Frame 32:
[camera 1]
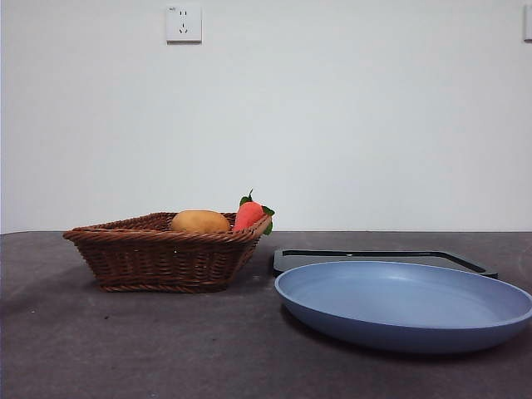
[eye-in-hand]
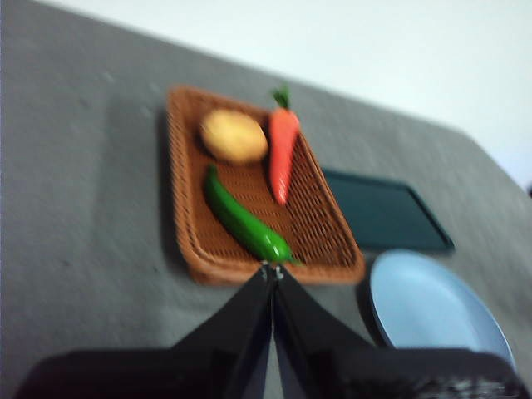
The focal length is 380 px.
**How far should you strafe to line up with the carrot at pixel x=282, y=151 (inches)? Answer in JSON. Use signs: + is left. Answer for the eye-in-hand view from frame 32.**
{"left_in": -0.5}

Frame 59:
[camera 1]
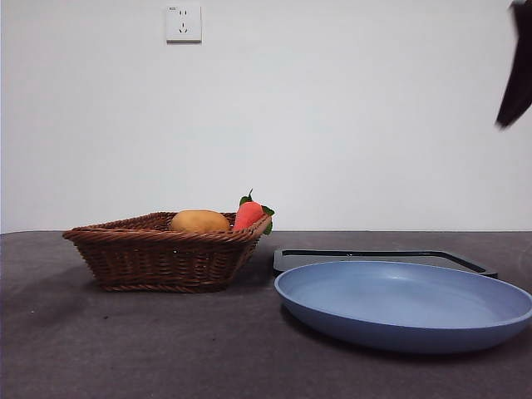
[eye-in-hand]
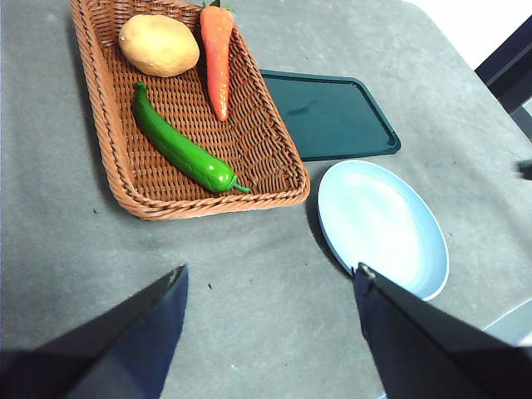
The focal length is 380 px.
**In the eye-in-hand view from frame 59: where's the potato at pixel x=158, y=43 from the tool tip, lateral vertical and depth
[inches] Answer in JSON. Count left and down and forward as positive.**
{"left_in": 4.7, "down_in": -3.4, "forward_in": 12.5}

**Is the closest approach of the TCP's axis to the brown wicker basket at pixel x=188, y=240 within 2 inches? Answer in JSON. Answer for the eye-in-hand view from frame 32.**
{"estimate": false}

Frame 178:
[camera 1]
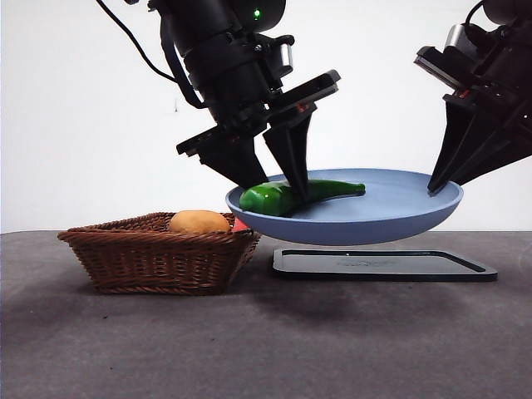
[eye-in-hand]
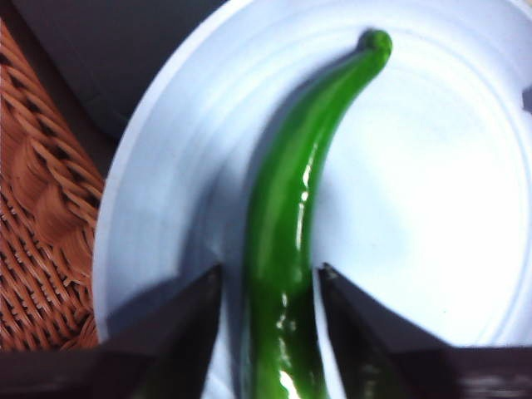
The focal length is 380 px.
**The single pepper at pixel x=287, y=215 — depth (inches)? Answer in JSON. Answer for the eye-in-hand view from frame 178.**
{"estimate_in": 4.9}

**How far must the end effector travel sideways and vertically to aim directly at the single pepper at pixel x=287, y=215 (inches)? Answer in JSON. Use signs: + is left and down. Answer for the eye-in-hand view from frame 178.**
{"left_in": -0.2, "down_in": -0.9}

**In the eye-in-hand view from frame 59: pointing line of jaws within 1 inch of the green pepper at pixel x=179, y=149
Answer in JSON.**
{"estimate": false}

